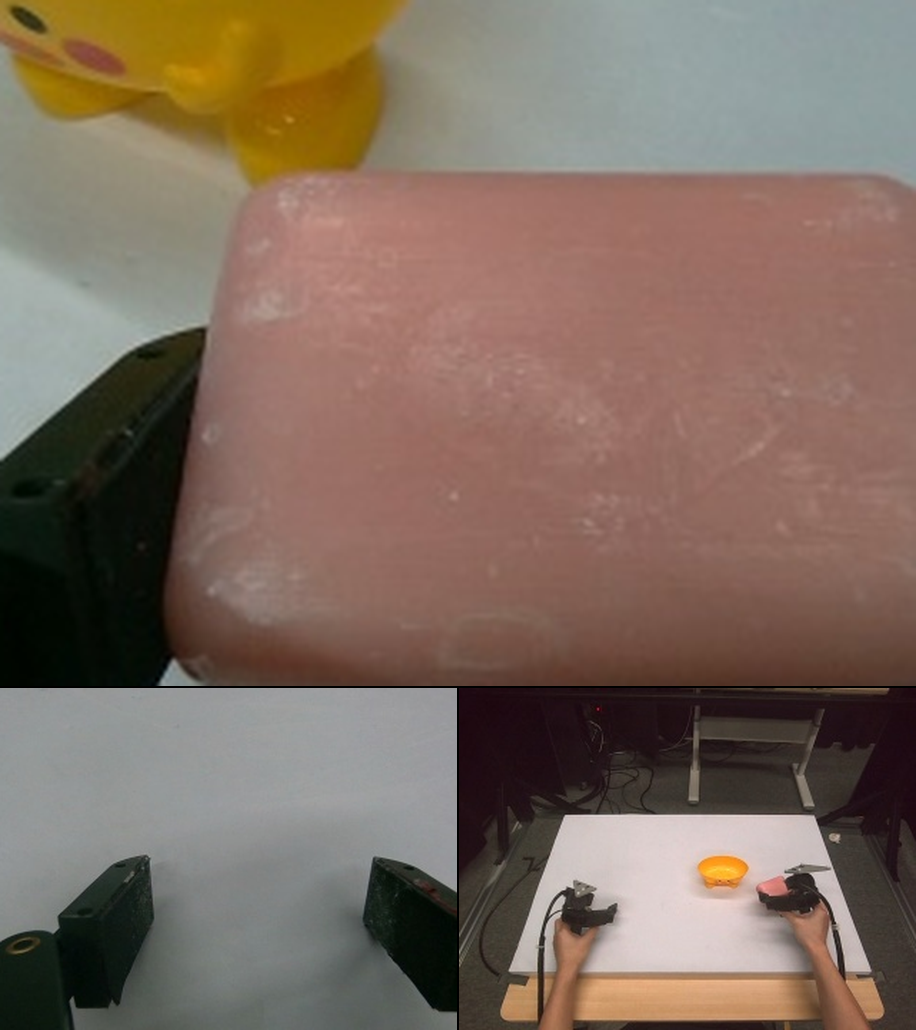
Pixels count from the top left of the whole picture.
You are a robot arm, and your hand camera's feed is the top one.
Give the depth of the spot at (822, 592) relative to the camera. (Unit: cm) Reply in plain English. -> From the lens, the spot at (822, 592) is about 6.0 cm away.
Is the spot at (825, 650) nearer the camera than the spot at (90, 185), or is it the reverse? Reply in plain English. -> Weighing the spot at (825, 650) against the spot at (90, 185) for camera distance, the nearer is the spot at (825, 650).
Which would the camera see as farther away: the spot at (722, 352) or the spot at (70, 253)? Reply in plain English. -> Between the spot at (722, 352) and the spot at (70, 253), the one lying at greater depth is the spot at (70, 253).
Estimate how far from the lens the spot at (464, 585) is. (Unit: cm) Reply in plain English. -> The spot at (464, 585) sits 6.3 cm from the camera.
The spot at (704, 127) is how far from the spot at (722, 352)? (Unit: cm) Reply in plain English. -> Measured point to point, the spot at (722, 352) and the spot at (704, 127) are 11.2 cm apart.
